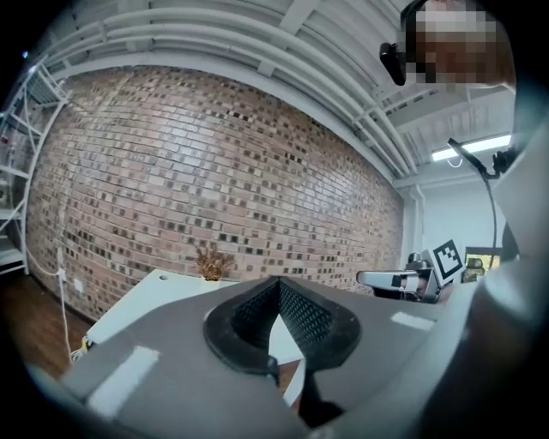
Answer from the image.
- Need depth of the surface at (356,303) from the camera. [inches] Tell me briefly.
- The surface at (356,303) has a depth from the camera of 2.5 in.
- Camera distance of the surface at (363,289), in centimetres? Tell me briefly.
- From the viewpoint of this photo, the surface at (363,289) is 145.4 cm away.
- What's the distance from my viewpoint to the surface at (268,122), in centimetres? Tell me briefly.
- Relative to the camera, the surface at (268,122) sits at a depth of 94.8 cm.
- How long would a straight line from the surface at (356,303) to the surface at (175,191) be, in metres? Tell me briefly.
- The surface at (175,191) lies at a distance from the surface at (356,303) of about 0.919 m.
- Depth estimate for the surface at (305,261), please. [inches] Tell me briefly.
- The surface at (305,261) lies at roughly 41.0 in from the camera.
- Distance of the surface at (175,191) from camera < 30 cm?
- No.
